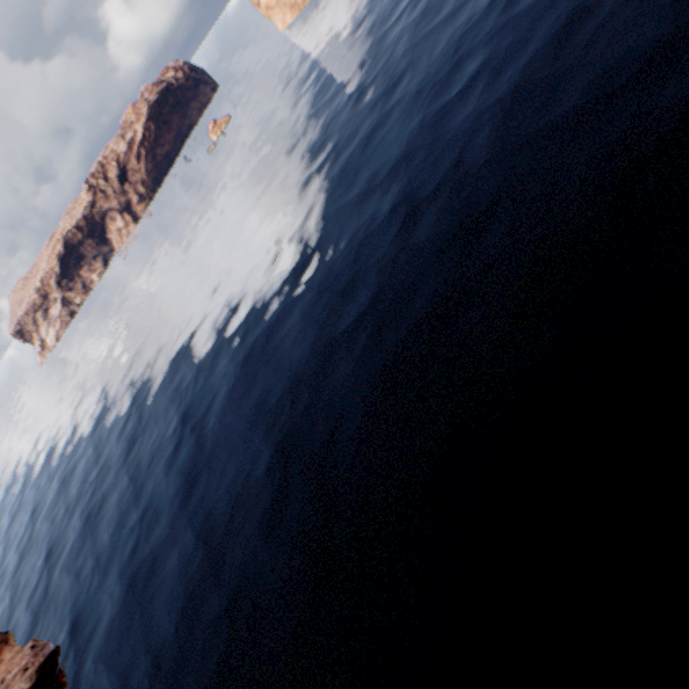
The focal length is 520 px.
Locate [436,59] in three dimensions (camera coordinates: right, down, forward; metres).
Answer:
(8.03, -23.76, 47.22)

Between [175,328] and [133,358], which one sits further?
[133,358]

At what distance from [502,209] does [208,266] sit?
50.1m

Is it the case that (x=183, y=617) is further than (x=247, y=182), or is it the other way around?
(x=247, y=182)

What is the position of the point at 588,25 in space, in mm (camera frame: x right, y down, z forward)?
(14249, -18256, 31772)

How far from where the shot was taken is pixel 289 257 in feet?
164

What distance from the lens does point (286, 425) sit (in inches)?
1351

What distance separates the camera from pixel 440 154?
124 ft

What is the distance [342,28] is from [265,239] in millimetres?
41501

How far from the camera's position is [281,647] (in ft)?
77.4

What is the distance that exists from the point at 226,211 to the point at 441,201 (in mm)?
52100

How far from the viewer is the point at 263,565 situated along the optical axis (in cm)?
2812

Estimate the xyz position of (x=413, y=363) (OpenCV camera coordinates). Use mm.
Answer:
(3716, 1077, 27456)

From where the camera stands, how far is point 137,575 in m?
39.8

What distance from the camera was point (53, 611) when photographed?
165ft

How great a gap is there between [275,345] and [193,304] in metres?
28.9

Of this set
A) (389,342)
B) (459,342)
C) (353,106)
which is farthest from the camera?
(353,106)

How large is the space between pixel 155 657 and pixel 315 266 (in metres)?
30.2

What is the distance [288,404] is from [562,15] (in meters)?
30.2

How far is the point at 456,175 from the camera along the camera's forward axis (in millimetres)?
34400

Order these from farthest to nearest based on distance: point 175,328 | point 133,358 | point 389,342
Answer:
point 133,358
point 175,328
point 389,342

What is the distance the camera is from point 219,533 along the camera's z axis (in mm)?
33676

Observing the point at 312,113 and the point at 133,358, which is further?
the point at 133,358
